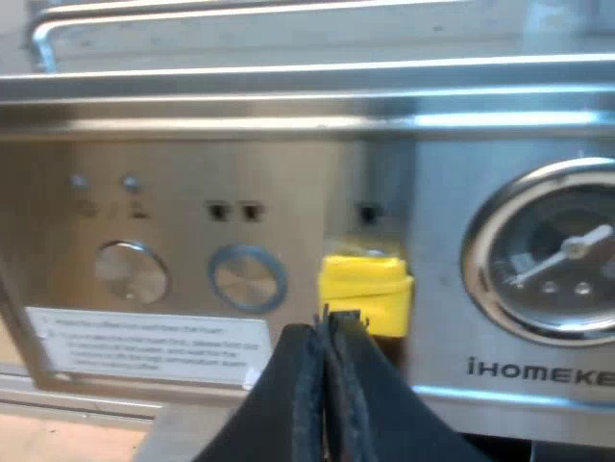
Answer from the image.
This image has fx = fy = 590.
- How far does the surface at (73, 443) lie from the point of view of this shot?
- 46.3 centimetres.
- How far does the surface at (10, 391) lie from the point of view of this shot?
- 50.4 centimetres.
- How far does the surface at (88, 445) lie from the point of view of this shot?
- 46.0 centimetres.
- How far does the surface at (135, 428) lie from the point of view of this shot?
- 46.8 centimetres.
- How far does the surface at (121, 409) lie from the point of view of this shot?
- 48.3 centimetres.
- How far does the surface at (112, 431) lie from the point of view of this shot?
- 46.8 centimetres.
